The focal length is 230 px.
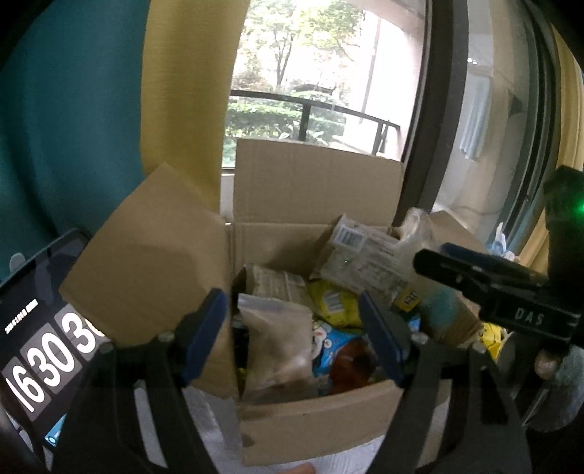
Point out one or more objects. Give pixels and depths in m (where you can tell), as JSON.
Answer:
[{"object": "clock", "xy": [40, 350]}, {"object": "open cardboard box", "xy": [314, 419], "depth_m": 0.109}, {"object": "yellow packet", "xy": [336, 303], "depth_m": 0.275}, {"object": "blue cartoon packet", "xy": [332, 346], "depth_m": 0.192}]

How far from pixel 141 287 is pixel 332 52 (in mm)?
2061

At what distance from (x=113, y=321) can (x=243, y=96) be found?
1667mm

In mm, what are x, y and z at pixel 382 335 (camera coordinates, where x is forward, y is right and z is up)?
(80, 38, -41)

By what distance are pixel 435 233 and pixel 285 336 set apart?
0.960ft

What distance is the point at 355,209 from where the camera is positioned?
0.33 m

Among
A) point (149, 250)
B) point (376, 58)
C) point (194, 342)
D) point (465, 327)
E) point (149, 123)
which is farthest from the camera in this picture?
point (376, 58)

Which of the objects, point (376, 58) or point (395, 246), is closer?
point (395, 246)

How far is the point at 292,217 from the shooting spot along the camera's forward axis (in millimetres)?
310

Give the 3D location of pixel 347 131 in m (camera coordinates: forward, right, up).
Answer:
(1.786, 0.516, 0.921)

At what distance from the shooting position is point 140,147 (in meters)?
0.16

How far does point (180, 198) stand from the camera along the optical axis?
19.8cm

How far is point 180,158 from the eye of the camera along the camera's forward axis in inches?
8.16

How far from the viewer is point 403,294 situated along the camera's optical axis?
258 mm

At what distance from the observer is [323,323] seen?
0.20 metres

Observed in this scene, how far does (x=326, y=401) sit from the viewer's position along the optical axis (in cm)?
11.3

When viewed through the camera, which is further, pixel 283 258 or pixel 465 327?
pixel 283 258

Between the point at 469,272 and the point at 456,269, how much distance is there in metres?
0.01
